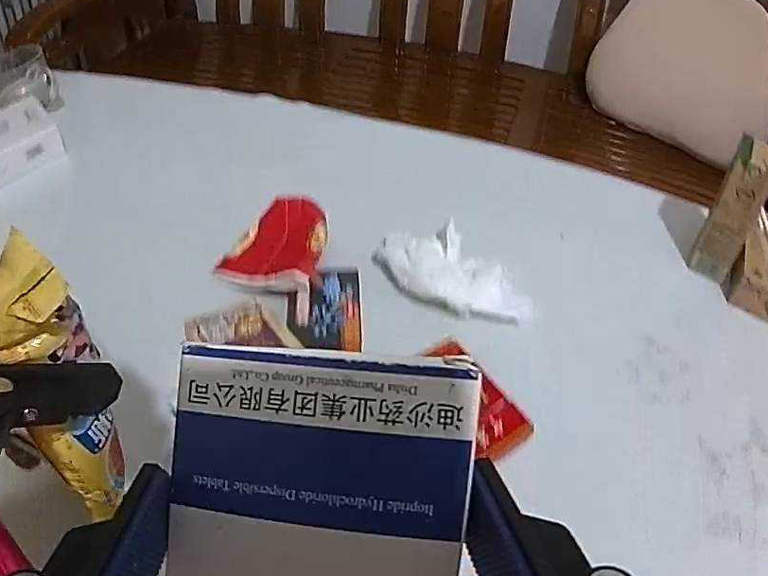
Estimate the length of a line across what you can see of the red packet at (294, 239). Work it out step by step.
Physical span ≈ 8.4 cm
Edge pixels: (251, 288), (321, 210)
Span in pixels = √((321 − 251)² + (288 − 210)²) = 105 px
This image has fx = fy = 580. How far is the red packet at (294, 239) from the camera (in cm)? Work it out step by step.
Depth = focal length × physical span ÷ span in pixels = 580 × 8.4 ÷ 105 = 46.4 cm
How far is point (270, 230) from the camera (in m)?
0.48
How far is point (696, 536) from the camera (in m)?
0.31
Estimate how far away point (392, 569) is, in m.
0.10
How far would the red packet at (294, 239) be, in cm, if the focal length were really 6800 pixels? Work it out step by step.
Depth = focal length × physical span ÷ span in pixels = 6800 × 8.4 ÷ 105 = 544.0 cm
